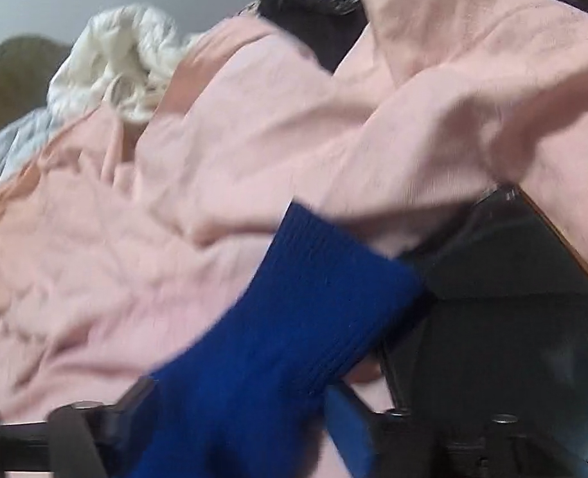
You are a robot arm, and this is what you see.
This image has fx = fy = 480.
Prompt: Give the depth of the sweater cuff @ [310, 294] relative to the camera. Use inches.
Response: 6.8 in.

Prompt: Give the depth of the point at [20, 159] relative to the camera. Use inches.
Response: 27.7 in.

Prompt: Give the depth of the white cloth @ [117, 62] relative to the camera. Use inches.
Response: 22.9 in.

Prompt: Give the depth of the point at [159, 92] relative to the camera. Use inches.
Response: 19.8 in.

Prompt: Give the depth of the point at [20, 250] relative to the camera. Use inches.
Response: 20.7 in.

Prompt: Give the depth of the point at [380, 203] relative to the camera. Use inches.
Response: 6.7 in.

